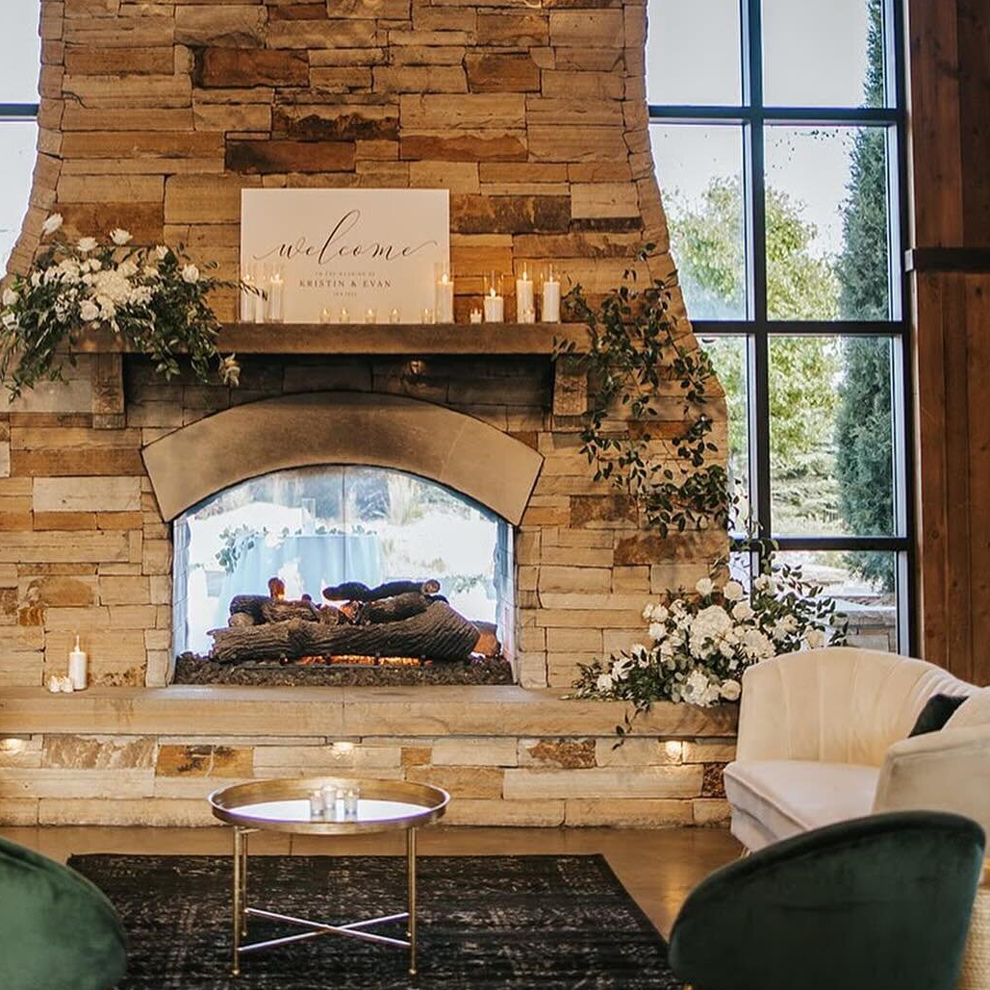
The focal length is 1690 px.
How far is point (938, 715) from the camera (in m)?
4.449
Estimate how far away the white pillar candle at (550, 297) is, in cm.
644.5
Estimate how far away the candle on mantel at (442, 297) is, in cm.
655.5
